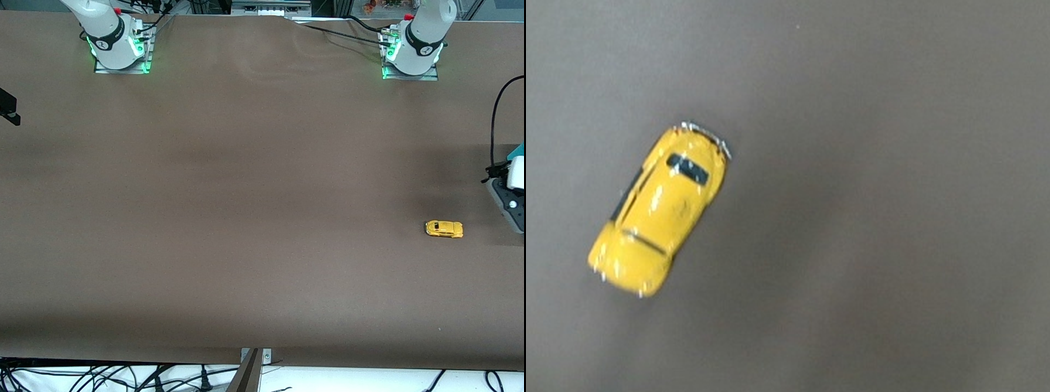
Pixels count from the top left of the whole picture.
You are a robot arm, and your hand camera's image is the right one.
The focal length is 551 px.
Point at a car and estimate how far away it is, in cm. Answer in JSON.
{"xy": [660, 211], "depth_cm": 31.8}
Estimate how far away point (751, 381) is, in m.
0.382
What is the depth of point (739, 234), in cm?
36.1
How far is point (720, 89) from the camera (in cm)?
34.0
